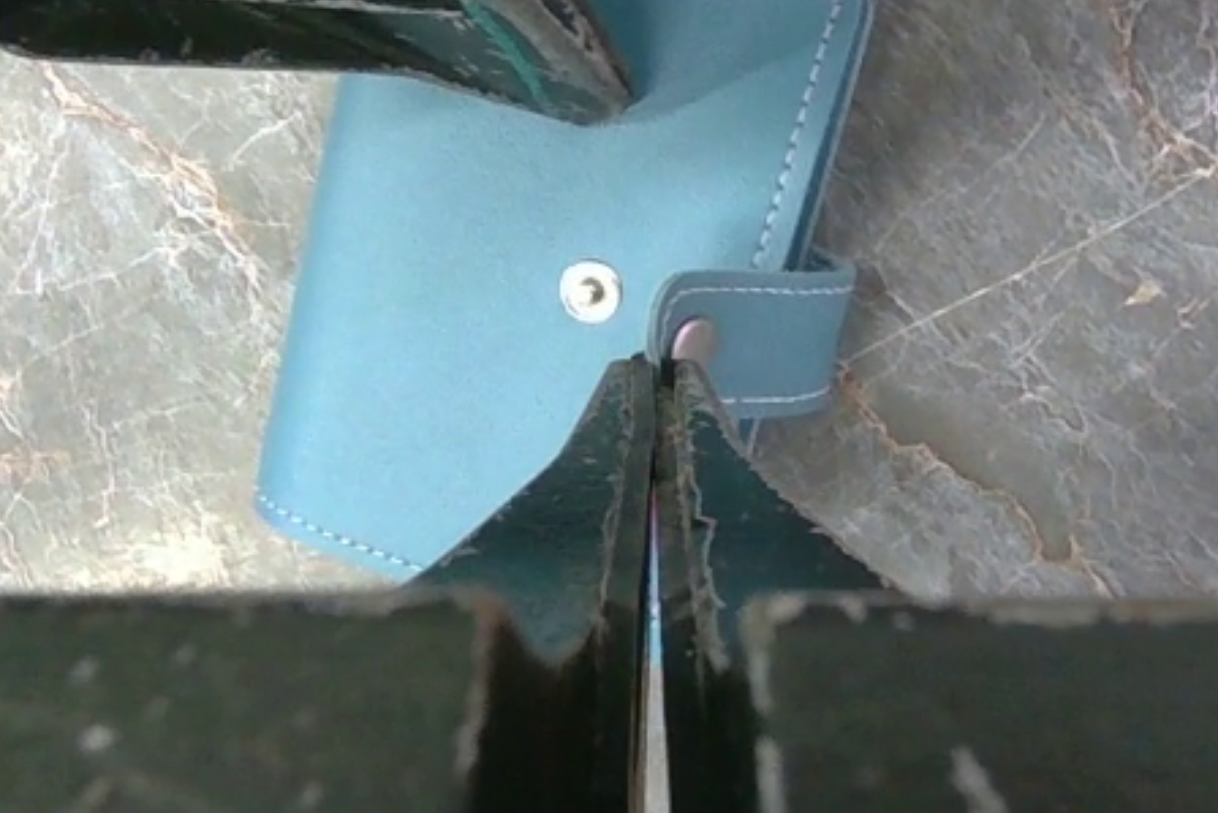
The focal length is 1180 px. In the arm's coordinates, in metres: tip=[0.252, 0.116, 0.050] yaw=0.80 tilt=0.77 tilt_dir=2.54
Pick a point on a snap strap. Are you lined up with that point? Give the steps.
Snap strap: pixel (759, 335)
Going straight down, the gripper lands at: (703, 320)
Offset right in the picture ≈ 0.012 m
Offset up in the picture ≈ 0.003 m
Picture right, in the arm's axes = (cos(yaw), sin(yaw)) = (cos(0.80), sin(0.80)) = (0.697, 0.717)
Picture up, in the arm's axes = (-sin(yaw), cos(yaw)) = (-0.717, 0.697)
Move = offset right · picture right + offset up · picture up = 0.012 · (0.697, 0.717) + 0.003 · (-0.717, 0.697) = (0.006, 0.011) m
Target = tip + move = (0.252, 0.116) + (0.006, 0.011) = (0.258, 0.127) m
Distance to move = √(0.006² + 0.011²) = 0.013 m
Lined up (within 0.02 m)? 0.013 < 0.02, so yes
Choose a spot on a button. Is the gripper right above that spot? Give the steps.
Button: pixel (591, 297)
Going straight down, the gripper lands at: (703, 320)
Offset right in the picture ≈ -0.013 m
Offset up in the picture ≈ 0.007 m
Picture right, in the arm's axes = (cos(yaw), sin(yaw)) = (cos(0.80), sin(0.80)) = (0.697, 0.717)
Picture up, in the arm's axes = (-sin(yaw), cos(yaw)) = (-0.717, 0.697)
Move = offset right · picture right + offset up · picture up = -0.013 · (0.697, 0.717) + 0.007 · (-0.717, 0.697) = (-0.014, -0.004) m
Target = tip + move = (0.252, 0.116) + (-0.014, -0.004) = (0.238, 0.112) m
Distance to move = √((-0.014)² + (-0.004)²) = 0.015 m
Lined up (within 0.02 m)? 0.015 < 0.02, so yes
